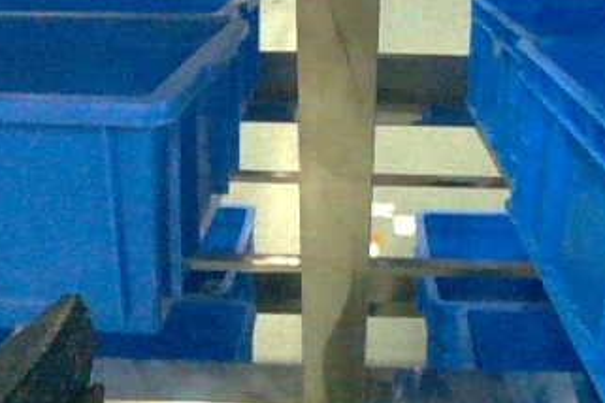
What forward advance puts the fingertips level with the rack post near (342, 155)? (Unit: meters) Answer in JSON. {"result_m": 0.254}
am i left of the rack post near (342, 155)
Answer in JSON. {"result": false}
